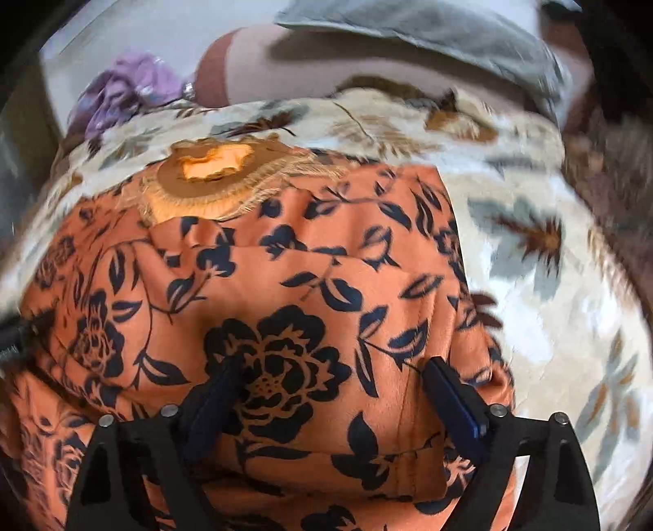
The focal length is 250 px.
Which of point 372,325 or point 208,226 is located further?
point 208,226

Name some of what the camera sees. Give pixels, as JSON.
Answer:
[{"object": "brown bolster", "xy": [229, 65]}, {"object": "grey pillow", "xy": [408, 29]}]

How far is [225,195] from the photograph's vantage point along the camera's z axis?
19.5cm

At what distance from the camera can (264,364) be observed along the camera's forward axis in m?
0.11

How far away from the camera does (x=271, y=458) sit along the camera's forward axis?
7.9cm

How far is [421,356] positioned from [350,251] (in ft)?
0.24

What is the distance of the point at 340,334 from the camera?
0.12m

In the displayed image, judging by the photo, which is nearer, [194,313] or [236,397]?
[236,397]

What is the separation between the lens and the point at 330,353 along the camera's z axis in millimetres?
113

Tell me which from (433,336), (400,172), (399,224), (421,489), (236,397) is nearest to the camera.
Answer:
(421,489)

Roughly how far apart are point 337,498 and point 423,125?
0.43m

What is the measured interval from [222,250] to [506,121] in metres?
0.51

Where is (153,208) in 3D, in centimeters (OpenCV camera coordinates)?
(-17.7, -8.0, 19.6)

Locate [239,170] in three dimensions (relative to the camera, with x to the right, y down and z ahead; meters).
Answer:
(-0.087, -0.112, 0.209)

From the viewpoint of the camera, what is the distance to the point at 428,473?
76 millimetres

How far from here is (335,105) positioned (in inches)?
12.52

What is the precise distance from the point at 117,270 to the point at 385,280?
0.551 feet

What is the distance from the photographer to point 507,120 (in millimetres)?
302
